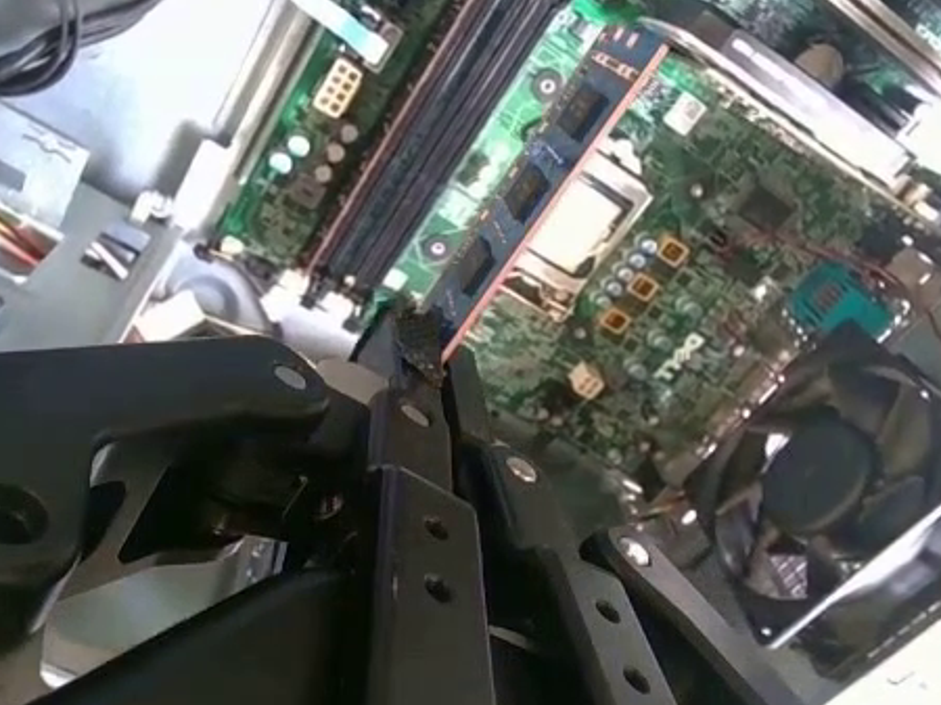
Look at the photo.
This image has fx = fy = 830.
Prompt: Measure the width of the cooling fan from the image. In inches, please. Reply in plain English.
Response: The cooling fan: about 3.5 inches.

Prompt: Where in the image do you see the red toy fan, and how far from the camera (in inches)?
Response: This photo doesn't show any red toy fan.

